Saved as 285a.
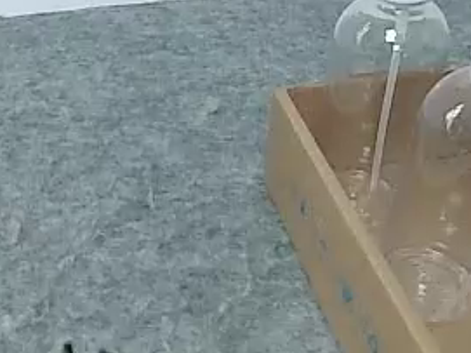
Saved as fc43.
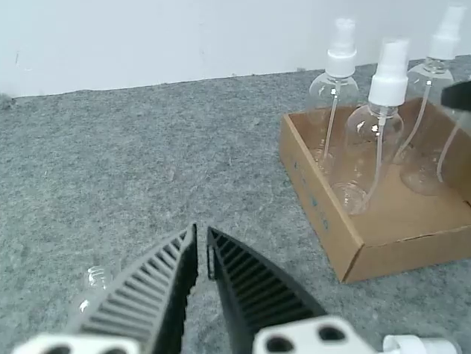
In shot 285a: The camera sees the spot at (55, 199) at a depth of 340 mm.
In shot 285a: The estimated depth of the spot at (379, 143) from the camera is 335 mm.
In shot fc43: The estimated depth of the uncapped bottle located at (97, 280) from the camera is 250 mm.
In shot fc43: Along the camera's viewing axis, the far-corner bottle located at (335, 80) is 270 mm out.
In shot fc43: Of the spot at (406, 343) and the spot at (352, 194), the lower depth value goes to the spot at (406, 343).
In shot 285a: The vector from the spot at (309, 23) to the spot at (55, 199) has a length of 204 mm.
